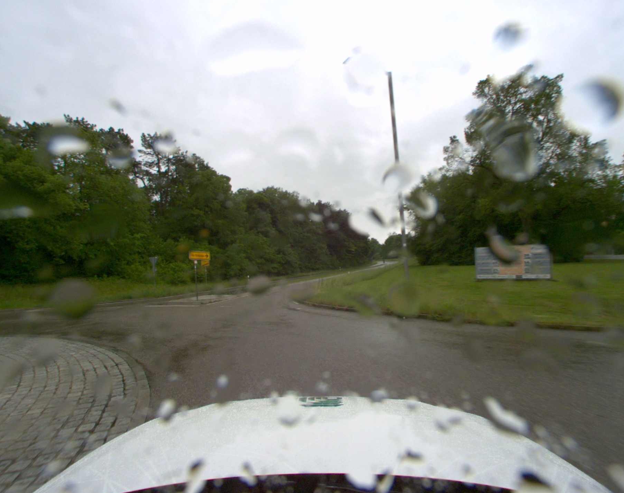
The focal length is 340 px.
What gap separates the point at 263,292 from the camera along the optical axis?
24888 millimetres

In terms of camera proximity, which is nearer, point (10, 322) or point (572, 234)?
point (10, 322)

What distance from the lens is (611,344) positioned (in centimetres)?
603

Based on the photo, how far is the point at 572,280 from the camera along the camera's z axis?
16573mm

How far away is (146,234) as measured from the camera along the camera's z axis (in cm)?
3849

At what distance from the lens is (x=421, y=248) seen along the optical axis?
214ft

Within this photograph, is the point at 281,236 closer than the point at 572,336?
No

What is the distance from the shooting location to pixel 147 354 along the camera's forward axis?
678 centimetres

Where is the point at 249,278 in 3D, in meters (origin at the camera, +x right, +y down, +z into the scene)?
(-7.90, 4.08, 42.05)

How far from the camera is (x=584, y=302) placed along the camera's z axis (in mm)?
10447

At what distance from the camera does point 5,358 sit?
652 cm

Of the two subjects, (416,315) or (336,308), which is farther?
(336,308)

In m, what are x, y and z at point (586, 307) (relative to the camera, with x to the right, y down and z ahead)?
(8.23, 1.83, 10.00)

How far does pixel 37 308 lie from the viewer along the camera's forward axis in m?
18.0

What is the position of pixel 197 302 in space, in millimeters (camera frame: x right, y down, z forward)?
(-6064, 2929, 17533)

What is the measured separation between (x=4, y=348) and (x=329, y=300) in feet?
32.8

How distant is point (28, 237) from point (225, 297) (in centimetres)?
1360

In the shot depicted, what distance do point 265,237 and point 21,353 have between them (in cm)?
5736

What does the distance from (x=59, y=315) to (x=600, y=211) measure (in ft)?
159

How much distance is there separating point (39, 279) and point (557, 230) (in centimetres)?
5116

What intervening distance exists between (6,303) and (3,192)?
20.0 ft

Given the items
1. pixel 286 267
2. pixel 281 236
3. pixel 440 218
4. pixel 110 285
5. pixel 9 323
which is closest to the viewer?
pixel 9 323

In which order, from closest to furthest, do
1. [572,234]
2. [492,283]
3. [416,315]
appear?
[416,315]
[492,283]
[572,234]
